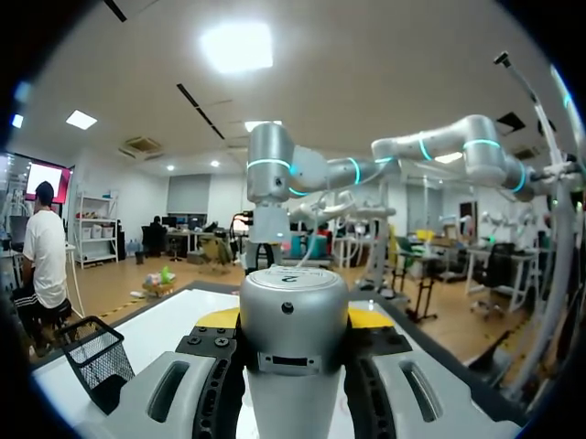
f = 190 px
### How far away does the surface at (211,137) sit from the point where this was shot?
314.7 centimetres.

### How far into the scene is the surface at (247,77), counting from the camera?
167.0 centimetres.

### What distance is there between the surface at (211,137) and the probe at (294,316)?
389.3 centimetres.

### Check whether the surface at (230,82) lies at a greater depth than the probe at (294,316). (yes/no)
Yes.

### Which is nearer in depth, the surface at (251,309) or the surface at (146,326)?
The surface at (251,309).

